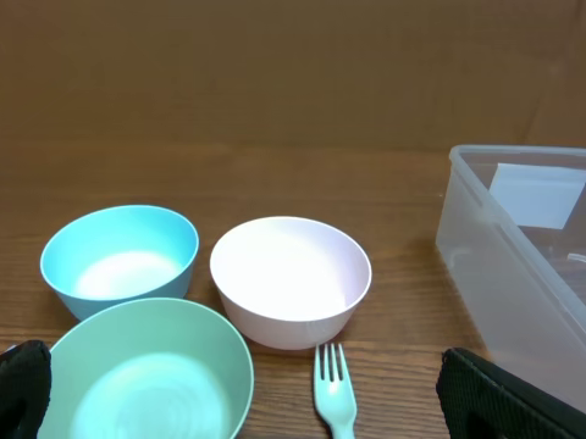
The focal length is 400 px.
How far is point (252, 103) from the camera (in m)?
0.564
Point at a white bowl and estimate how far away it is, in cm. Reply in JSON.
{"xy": [291, 267], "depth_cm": 34.4}
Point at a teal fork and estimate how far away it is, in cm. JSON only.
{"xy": [335, 395], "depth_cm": 24.6}
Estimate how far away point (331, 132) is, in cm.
58.2
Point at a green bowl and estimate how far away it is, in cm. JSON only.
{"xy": [153, 373], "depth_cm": 26.2}
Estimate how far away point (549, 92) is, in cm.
53.4
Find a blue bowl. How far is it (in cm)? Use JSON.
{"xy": [117, 257], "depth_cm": 36.0}
